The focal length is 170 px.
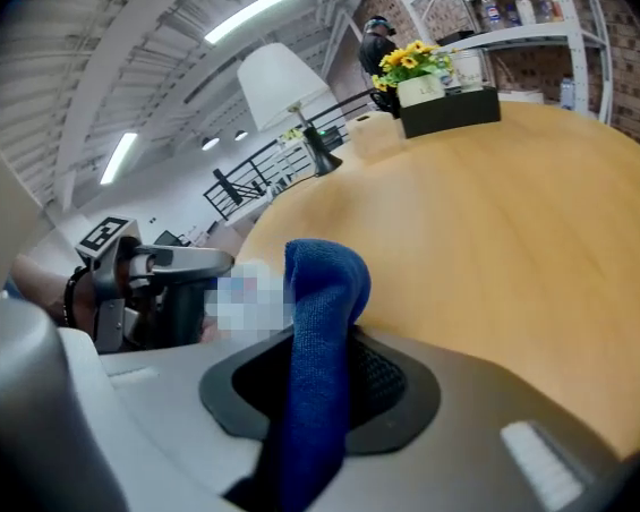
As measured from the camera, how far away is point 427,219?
17.5 cm

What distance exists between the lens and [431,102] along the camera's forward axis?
0.262 metres

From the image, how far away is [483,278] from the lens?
10.7 cm

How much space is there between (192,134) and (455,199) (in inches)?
223.44

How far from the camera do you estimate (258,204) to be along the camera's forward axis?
3043mm

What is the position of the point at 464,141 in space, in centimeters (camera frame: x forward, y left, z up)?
(22.9, -28.5, 22.0)

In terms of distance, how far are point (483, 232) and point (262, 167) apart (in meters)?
3.740

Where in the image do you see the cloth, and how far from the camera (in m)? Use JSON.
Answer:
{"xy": [320, 342], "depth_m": 0.077}

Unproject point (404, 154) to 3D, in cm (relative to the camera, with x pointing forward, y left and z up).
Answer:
(30.7, -18.2, 21.5)

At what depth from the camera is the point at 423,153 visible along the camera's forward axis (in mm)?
274

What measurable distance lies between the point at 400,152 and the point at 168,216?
15.184 ft

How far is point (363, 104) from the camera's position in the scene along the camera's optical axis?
97.75 inches

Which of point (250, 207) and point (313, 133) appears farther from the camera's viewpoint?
point (250, 207)

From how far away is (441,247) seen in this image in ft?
0.478

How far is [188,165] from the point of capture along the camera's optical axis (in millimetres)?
3438

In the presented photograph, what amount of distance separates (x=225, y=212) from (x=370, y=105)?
3.640 m

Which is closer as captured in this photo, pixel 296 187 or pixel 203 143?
pixel 296 187

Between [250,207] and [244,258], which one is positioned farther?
[250,207]
